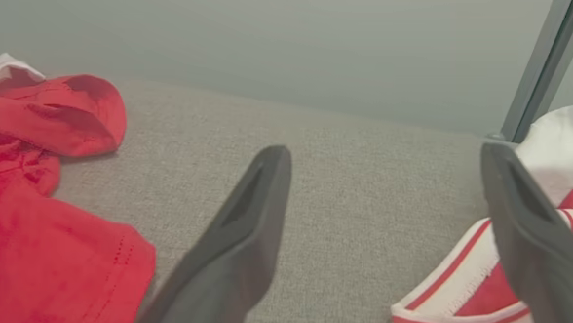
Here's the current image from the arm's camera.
1. Which of these two is further from the camera: the point at <196, 1>, the point at <476, 295>?
point at <196, 1>
2. Which is closer: the point at <64, 29>, the point at <257, 259>?
point at <257, 259>
3. What's nearer the camera in this picture, the point at <500, 41> or the point at <414, 242>?
point at <414, 242>
4. Camera-to-point at <59, 141> range, in centimeters? Just the number.
31.7
5. Kindly provide the distance between the point at <59, 141> and the point at <500, 41>. In centimeters, please. Just the number.
58.0
